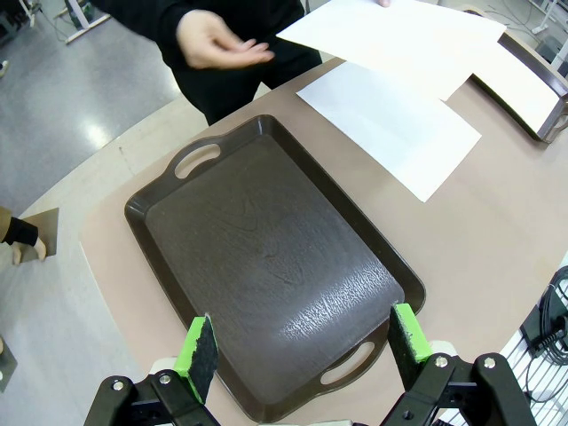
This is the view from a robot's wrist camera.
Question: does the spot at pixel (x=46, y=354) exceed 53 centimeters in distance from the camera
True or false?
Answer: true

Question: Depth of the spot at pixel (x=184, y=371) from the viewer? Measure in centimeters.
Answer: 9.2 centimeters

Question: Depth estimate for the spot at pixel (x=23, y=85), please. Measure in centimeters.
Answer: 206.8 centimeters

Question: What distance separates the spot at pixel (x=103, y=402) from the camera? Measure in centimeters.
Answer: 7.1 centimeters

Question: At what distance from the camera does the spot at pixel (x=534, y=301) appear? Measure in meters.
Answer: 0.399 meters

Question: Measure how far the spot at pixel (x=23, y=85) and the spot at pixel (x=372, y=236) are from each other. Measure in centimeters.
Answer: 320.6 centimeters

